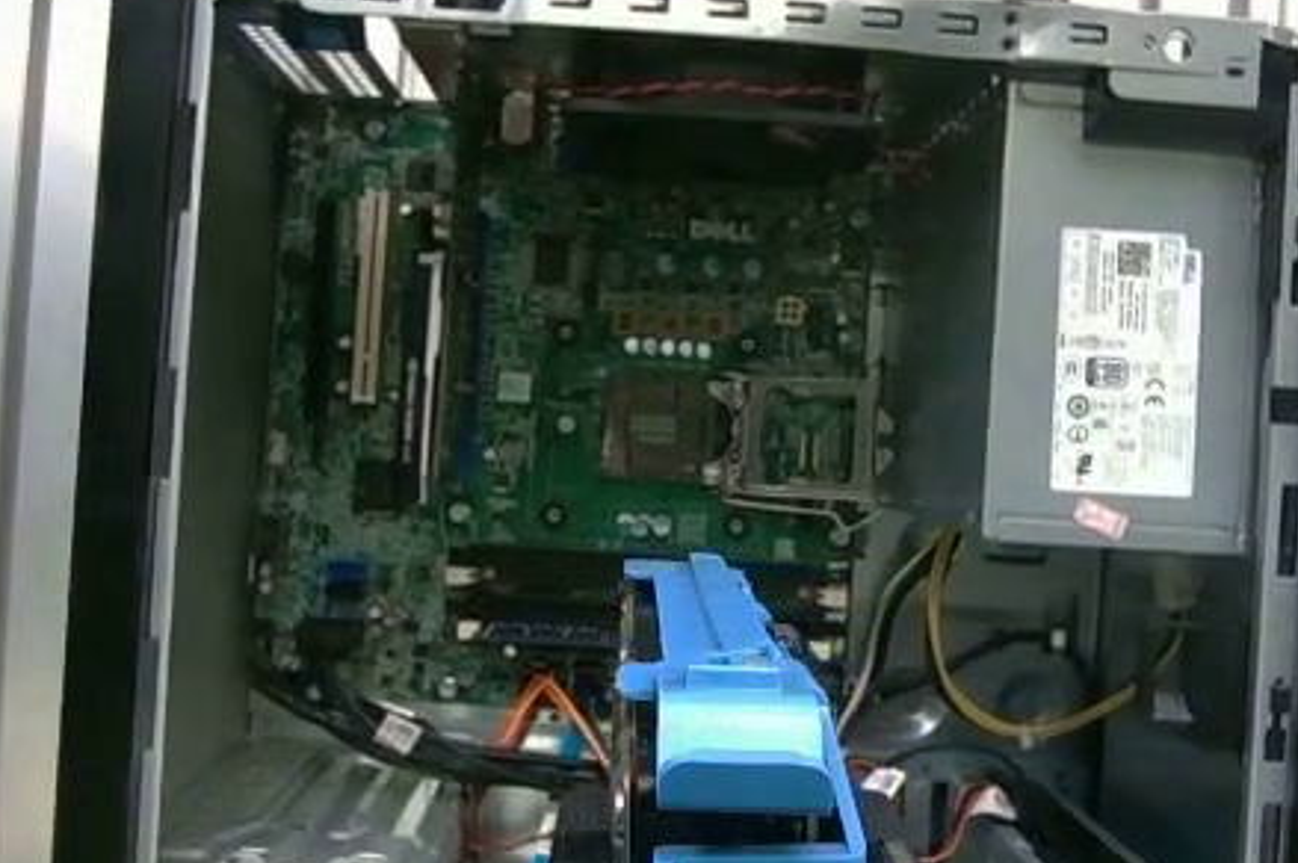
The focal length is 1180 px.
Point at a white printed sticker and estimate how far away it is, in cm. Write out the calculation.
Pixel: (1130, 285)
Endpoints: (1121, 495), (1132, 235)
Size in the image = √((1132 - 1121)² + (495 - 235)²) = 260 px
Actual size ≈ 7.7 cm
Distance from the camera = focal length × actual size / size in the image = 1180 × 7.7 / 260 = 34.9 cm
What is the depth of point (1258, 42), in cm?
33.4
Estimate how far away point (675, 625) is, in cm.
17.1
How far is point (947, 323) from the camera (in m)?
0.397
